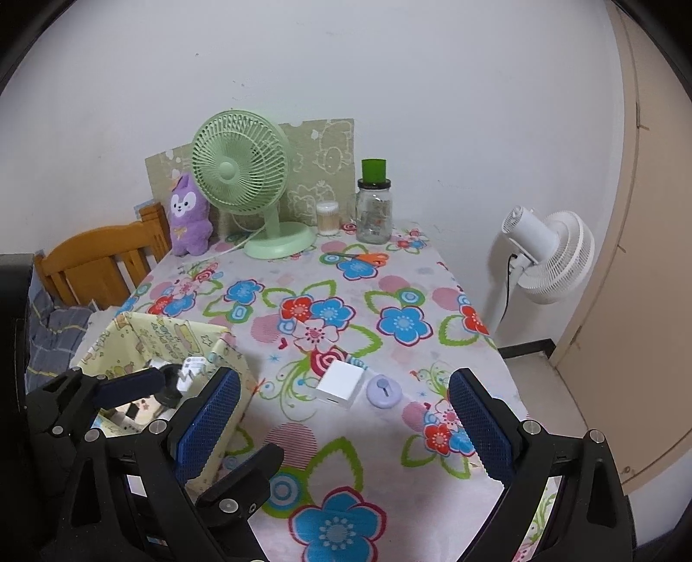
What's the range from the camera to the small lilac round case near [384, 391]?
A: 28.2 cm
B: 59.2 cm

A

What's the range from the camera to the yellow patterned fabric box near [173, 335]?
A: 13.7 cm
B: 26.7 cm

B

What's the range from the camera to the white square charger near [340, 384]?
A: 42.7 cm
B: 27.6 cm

B

